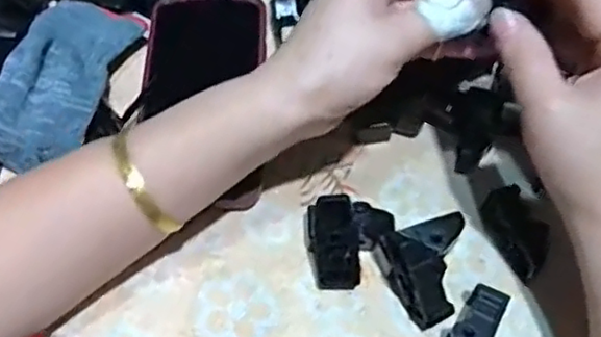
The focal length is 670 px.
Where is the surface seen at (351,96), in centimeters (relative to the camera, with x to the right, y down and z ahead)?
(2.3, -3.3, 31.3)

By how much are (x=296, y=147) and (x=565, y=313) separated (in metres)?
0.172

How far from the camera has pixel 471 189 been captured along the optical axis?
0.404m

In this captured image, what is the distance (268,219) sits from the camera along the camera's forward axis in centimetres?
39.1

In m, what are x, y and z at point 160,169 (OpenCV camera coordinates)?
(-0.065, 0.000, 0.310)

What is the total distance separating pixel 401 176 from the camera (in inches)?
16.04

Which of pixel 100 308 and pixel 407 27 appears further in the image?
pixel 100 308

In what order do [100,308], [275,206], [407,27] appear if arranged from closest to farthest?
1. [407,27]
2. [100,308]
3. [275,206]

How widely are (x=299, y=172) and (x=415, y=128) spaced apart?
0.077 metres

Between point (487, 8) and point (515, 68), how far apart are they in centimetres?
3.2

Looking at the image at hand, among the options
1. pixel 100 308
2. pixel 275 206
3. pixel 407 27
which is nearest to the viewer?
pixel 407 27

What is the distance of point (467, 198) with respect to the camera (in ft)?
1.312

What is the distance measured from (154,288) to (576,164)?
219 millimetres

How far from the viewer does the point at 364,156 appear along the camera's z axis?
0.413 meters

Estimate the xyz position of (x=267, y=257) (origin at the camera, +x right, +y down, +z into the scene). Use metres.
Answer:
(-0.019, 0.050, 0.378)

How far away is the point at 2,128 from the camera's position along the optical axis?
0.377 m

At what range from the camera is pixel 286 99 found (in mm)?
305

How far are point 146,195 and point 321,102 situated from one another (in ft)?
0.303

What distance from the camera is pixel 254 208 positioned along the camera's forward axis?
39.3 cm

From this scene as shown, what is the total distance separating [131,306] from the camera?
359 millimetres

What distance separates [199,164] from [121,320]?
0.344 ft

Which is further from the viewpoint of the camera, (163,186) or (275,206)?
(275,206)
